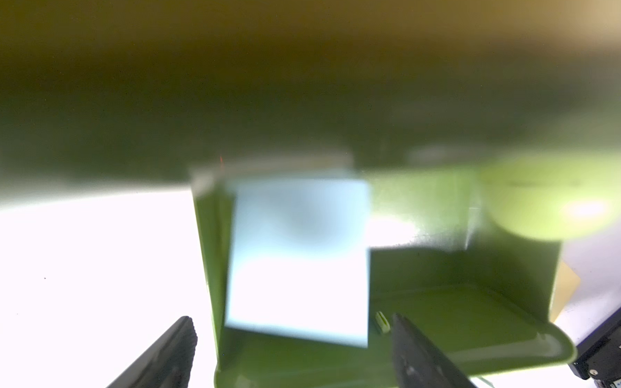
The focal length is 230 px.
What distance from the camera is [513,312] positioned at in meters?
0.161

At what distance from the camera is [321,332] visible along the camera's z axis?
0.150m

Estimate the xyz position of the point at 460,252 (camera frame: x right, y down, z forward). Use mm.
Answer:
(116, 42, 186)

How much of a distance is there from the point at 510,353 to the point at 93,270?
1.078ft

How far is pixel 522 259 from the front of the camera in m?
0.161

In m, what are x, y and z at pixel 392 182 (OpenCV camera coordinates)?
(0.061, -0.008, 0.178)

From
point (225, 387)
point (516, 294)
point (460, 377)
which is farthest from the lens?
point (516, 294)

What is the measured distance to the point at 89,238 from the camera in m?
0.210

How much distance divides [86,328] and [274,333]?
0.212 m

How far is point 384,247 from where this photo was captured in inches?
6.99

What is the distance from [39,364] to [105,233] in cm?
14.2

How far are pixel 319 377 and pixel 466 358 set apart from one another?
0.261 ft

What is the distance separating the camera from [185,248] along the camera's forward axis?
0.223 metres

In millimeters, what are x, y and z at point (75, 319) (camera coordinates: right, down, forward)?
(-230, 115, 216)

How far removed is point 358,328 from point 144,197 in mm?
212

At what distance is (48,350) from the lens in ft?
0.705

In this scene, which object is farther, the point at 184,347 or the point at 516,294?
the point at 516,294

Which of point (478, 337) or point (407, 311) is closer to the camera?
point (478, 337)

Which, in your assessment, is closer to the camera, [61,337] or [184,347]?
[184,347]

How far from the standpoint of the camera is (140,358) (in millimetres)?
69

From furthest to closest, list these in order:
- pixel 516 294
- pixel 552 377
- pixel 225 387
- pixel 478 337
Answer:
pixel 552 377 > pixel 516 294 > pixel 478 337 > pixel 225 387

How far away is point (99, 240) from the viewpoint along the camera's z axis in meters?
0.212
